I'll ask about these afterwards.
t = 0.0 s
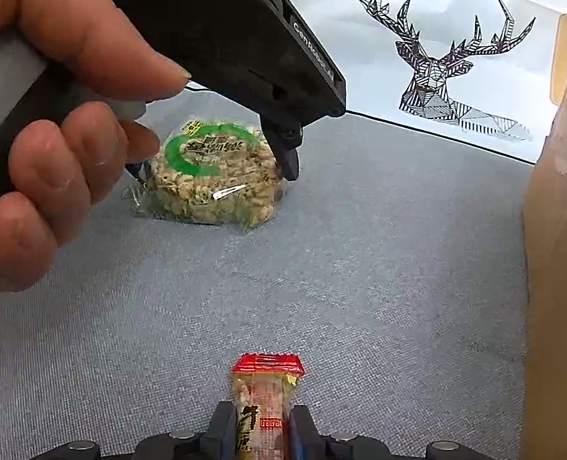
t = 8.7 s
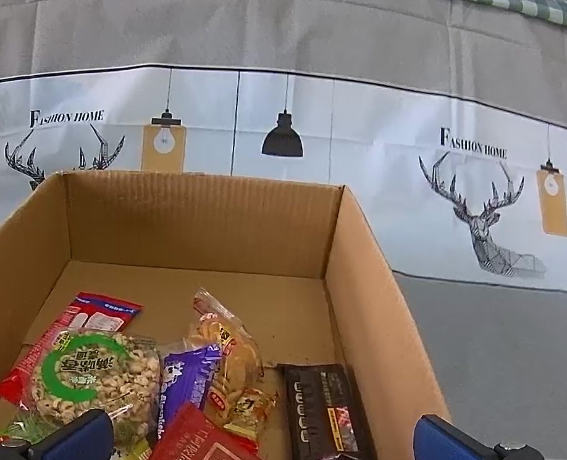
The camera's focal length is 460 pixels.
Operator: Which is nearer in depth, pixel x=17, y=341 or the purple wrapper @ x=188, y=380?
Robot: The purple wrapper @ x=188, y=380
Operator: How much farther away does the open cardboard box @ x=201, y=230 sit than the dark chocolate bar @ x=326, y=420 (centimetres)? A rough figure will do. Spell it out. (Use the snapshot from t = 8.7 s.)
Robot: Sixteen centimetres
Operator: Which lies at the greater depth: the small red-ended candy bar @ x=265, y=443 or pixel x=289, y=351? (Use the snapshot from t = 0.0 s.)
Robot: Pixel x=289, y=351
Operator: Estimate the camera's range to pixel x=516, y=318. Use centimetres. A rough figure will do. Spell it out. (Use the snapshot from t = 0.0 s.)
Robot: Twenty-one centimetres
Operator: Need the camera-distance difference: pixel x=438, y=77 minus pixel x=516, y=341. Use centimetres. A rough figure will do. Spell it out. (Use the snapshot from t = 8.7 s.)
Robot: Twenty-two centimetres
